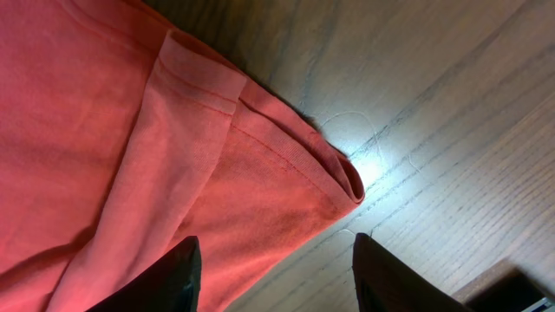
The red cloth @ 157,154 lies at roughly 14.5 centimeters from the camera.
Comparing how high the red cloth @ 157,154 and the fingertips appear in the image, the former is higher.
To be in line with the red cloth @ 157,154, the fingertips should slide 6.1 centimeters left.
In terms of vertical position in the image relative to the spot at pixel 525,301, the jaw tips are further up.
